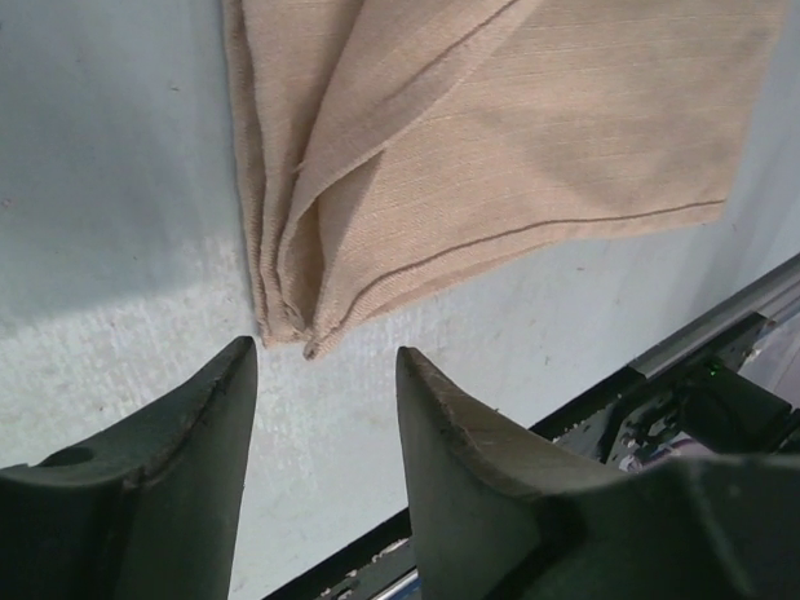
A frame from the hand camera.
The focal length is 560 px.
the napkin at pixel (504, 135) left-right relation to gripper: right
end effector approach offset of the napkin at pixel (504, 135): 8.8 centimetres
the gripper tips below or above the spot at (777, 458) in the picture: above
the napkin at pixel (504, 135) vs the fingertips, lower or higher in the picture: higher
